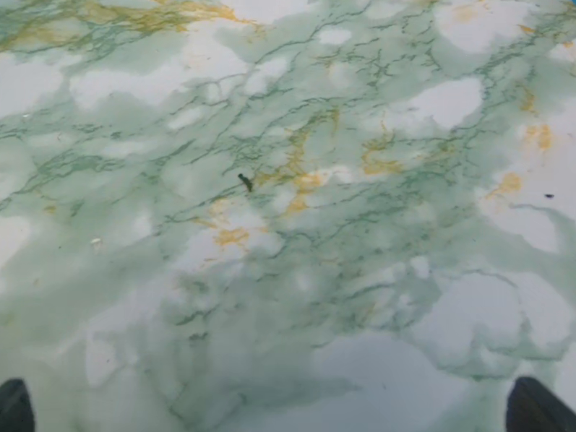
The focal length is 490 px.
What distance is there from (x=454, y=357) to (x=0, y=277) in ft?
0.536

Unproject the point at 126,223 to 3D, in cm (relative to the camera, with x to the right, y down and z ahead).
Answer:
(-6.4, 0.2, 19.0)

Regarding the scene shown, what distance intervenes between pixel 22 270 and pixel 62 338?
0.098ft

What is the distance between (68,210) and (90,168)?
0.019 m

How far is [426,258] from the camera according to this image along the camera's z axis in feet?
0.644

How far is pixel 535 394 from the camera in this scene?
0.090 meters

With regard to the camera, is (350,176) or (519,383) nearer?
(519,383)

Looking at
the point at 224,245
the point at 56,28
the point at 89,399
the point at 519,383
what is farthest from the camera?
the point at 56,28

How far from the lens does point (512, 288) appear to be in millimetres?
194

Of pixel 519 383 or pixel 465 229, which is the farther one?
pixel 465 229

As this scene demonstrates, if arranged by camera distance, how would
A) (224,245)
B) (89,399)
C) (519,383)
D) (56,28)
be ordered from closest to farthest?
(519,383), (89,399), (224,245), (56,28)

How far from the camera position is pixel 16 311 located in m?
0.171

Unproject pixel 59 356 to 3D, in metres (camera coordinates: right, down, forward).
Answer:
(-0.077, 0.043, 0.167)

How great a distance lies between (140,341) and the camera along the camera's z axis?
17.2cm

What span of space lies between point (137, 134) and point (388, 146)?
0.367 feet

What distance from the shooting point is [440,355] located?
0.593ft

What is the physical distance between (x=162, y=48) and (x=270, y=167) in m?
0.086

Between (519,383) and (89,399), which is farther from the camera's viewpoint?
(89,399)

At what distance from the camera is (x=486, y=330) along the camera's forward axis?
0.610 feet

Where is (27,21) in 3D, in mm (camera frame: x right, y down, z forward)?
(-137, -96, 234)

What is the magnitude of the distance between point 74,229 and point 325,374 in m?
0.106

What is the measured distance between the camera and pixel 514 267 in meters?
0.198

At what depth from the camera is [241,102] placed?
22.2cm
